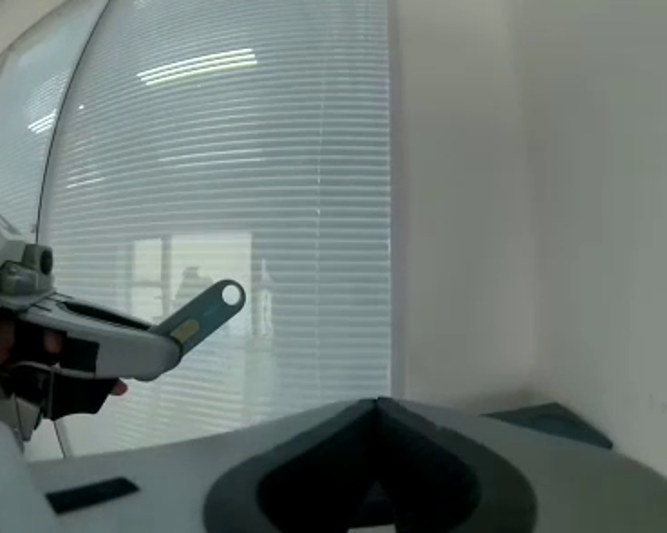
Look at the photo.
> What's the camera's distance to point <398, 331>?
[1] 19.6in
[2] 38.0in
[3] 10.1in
1
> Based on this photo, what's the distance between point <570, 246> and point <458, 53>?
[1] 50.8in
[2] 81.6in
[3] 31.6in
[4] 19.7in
4
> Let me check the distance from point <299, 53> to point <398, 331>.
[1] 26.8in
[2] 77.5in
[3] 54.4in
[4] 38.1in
1
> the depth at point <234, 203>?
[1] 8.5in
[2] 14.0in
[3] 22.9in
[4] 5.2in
3
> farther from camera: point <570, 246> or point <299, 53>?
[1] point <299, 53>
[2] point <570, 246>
1
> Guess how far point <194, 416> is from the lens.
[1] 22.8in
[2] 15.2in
1
